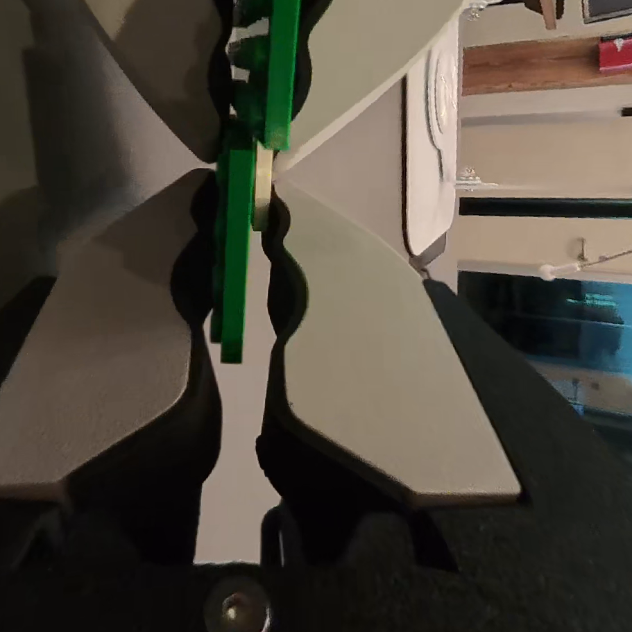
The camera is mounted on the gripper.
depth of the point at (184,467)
7.4 centimetres
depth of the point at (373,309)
9.1 centimetres
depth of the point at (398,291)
9.5 centimetres
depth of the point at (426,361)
8.4 centimetres
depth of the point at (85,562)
5.8 centimetres
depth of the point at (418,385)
8.1 centimetres
